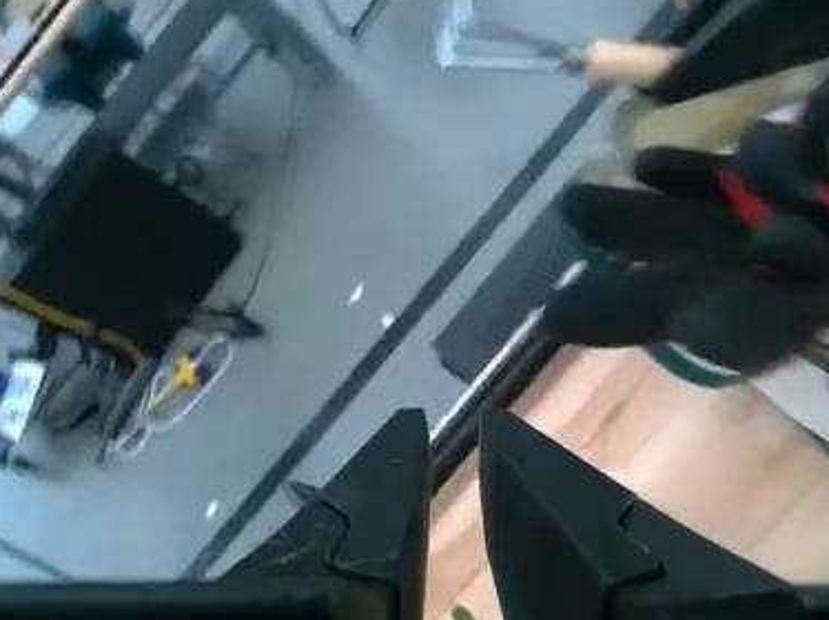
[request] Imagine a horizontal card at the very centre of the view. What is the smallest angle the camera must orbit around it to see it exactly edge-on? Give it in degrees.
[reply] 43°
